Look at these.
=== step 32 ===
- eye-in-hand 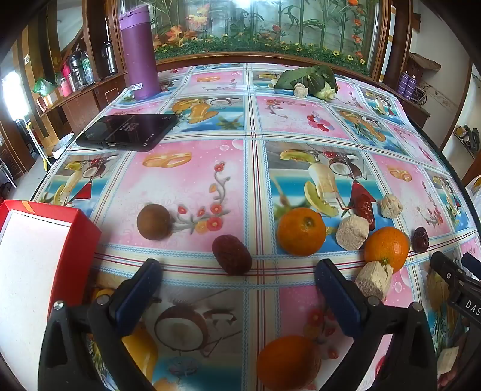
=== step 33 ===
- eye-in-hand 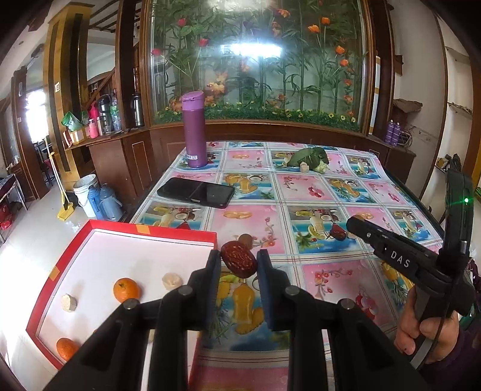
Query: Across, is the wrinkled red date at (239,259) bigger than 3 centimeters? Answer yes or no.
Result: no
